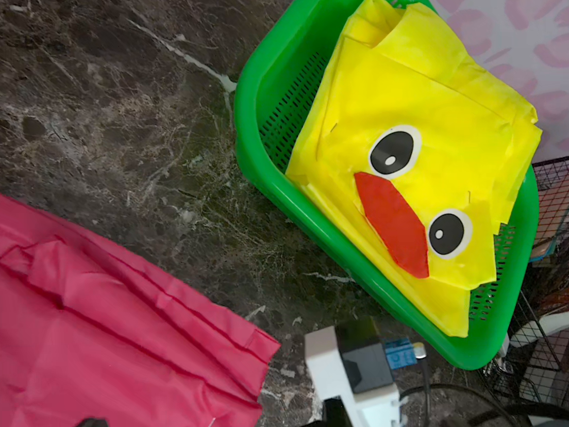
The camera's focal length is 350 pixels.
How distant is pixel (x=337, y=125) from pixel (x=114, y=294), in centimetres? About 24.1 centimetres apart.
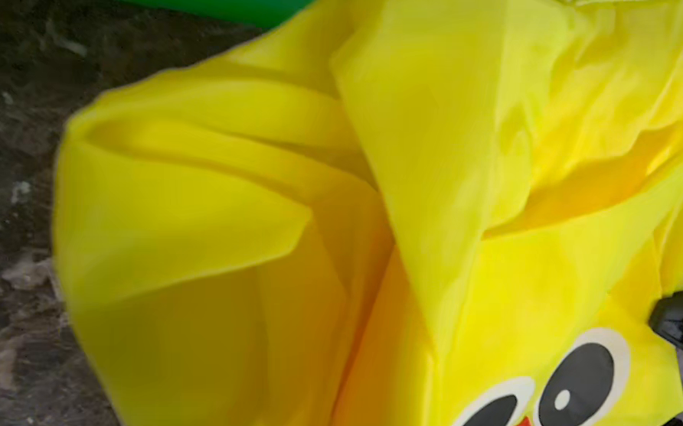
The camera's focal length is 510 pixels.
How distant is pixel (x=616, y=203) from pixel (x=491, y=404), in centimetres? About 6.9 centimetres apart.
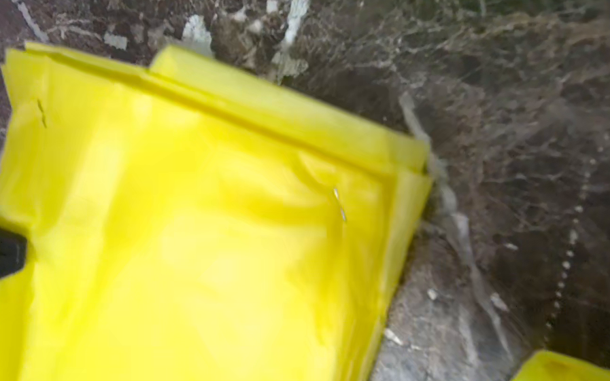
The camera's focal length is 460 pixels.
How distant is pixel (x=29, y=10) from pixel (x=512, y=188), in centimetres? About 27.5 centimetres apart.
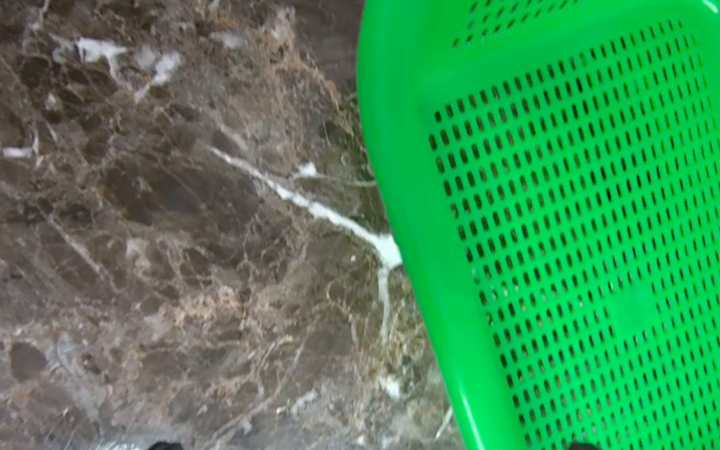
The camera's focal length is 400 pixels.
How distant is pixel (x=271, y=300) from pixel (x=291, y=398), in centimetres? About 4.8 centimetres apart.
